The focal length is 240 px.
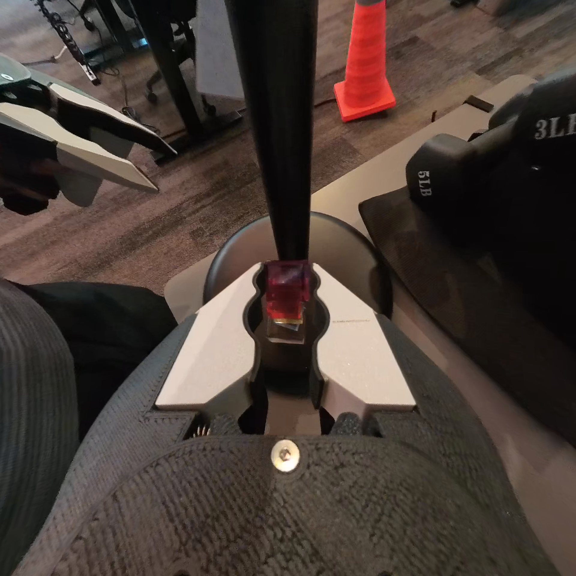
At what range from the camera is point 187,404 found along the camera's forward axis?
64mm

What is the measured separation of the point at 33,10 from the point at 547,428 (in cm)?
374.8

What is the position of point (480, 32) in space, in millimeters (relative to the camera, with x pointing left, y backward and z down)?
(-1308, -1646, -1742)

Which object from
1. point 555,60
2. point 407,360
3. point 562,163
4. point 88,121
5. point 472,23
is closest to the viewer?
point 407,360

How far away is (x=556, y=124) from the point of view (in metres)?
0.172

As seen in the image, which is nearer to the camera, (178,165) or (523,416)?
(523,416)

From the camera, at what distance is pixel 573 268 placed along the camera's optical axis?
0.241 meters

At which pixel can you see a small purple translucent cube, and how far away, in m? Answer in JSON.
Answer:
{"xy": [288, 276], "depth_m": 0.148}

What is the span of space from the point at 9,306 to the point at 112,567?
26.1 cm

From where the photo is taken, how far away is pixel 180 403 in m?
0.064

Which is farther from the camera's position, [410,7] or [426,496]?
[410,7]

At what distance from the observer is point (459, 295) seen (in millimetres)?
308

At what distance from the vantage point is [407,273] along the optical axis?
313 mm

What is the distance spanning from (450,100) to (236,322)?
2.002 metres

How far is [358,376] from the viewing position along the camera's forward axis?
0.233 feet

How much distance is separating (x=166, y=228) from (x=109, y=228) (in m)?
0.292

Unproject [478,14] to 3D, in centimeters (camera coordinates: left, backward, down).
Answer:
(-135.7, -171.8, -194.6)

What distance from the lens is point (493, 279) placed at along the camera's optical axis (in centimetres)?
31.8
